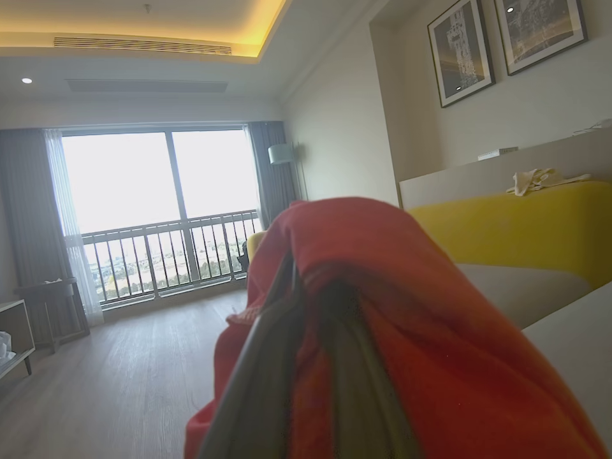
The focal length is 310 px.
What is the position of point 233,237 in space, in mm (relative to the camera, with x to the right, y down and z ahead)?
(-846, 91, 3724)

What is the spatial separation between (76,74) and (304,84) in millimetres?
2049

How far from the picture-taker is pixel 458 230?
5.105 feet

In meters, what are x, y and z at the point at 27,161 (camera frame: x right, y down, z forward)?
(-2.507, -0.611, 2.816)

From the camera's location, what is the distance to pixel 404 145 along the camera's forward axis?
2.337 meters

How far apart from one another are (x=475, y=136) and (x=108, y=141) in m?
3.422

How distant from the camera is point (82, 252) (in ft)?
9.903

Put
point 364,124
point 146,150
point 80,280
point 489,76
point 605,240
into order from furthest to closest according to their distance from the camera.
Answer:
point 146,150
point 80,280
point 364,124
point 489,76
point 605,240

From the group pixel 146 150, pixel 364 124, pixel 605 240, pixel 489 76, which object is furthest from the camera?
pixel 146 150

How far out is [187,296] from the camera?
338.7cm

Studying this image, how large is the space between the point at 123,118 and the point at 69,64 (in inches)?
25.52

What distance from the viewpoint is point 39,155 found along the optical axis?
9.356ft

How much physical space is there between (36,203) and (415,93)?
11.070 ft

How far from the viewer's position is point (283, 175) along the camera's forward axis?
3.737m

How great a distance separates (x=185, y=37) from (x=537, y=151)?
9.122 feet

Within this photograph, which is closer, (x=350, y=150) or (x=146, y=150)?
(x=350, y=150)

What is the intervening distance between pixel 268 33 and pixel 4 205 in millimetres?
2728

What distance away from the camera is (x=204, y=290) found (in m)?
3.451

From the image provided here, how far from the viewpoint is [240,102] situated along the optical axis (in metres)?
3.563

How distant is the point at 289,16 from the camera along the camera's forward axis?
2.344 metres

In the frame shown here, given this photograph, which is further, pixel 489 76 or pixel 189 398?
pixel 489 76

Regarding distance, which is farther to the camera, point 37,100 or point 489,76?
point 37,100

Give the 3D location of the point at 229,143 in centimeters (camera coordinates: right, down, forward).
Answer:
(-90.7, -102.4, 372.1)
